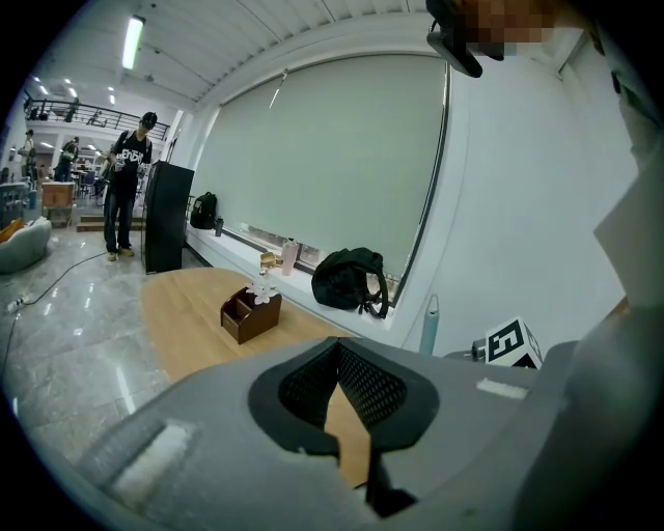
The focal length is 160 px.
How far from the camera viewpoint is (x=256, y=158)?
4.394 ft

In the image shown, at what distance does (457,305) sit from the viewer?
2.019 ft

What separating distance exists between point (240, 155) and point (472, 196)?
2.17m

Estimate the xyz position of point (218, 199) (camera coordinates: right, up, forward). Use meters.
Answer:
(-1.490, 0.824, 1.684)

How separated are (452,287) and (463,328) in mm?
218

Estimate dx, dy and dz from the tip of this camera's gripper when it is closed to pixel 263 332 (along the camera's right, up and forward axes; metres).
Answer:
(-0.226, -0.161, 0.328)

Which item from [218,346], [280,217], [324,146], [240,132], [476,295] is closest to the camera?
[218,346]

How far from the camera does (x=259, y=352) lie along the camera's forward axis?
366mm

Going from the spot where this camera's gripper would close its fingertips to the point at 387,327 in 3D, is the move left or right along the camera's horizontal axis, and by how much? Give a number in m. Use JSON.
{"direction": "right", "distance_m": 0.279}

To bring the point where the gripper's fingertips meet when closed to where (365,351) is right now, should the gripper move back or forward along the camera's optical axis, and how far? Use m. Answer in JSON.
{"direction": "back", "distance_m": 0.024}

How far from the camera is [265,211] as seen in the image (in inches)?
52.41

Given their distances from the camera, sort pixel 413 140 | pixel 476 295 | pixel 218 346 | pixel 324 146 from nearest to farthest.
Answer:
pixel 218 346, pixel 476 295, pixel 413 140, pixel 324 146

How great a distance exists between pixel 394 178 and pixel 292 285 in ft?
3.09

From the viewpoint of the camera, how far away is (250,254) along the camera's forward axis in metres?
1.31

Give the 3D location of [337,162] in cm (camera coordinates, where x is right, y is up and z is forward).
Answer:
(2.9, 72.4, 101.2)

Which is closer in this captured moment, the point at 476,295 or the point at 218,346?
the point at 218,346

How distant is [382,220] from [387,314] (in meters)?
0.58

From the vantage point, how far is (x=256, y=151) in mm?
1335

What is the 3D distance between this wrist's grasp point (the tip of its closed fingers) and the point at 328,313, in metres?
0.82

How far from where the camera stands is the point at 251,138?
1.36 meters

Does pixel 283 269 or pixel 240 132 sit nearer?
pixel 283 269

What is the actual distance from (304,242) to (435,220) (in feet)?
2.90

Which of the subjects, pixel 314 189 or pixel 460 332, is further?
pixel 314 189

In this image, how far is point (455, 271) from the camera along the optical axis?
611mm

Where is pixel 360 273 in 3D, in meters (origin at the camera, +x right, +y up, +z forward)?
(0.139, -0.052, 0.803)

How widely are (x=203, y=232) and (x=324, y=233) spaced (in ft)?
5.22

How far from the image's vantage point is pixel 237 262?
122.7cm
